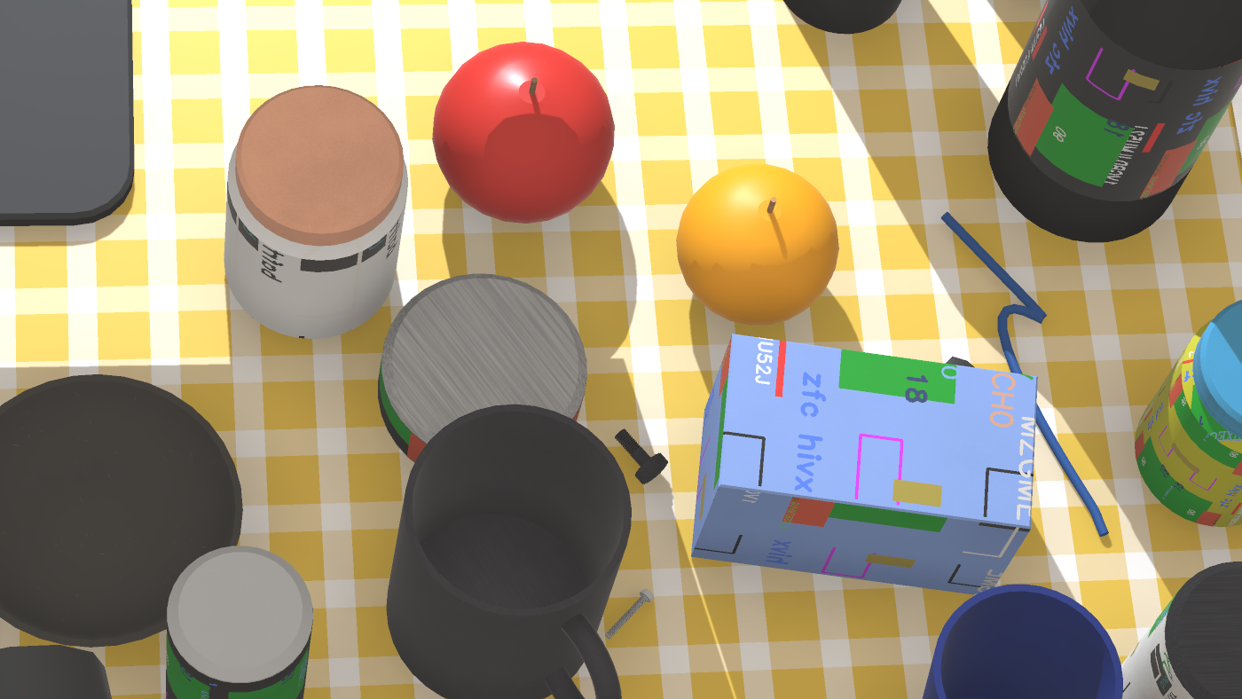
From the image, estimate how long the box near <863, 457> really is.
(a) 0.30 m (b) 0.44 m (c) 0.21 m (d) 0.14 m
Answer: (d) 0.14 m
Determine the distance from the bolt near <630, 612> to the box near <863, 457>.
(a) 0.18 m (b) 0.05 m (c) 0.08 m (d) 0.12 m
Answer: (d) 0.12 m
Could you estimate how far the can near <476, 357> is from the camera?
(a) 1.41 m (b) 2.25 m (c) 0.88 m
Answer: (a) 1.41 m
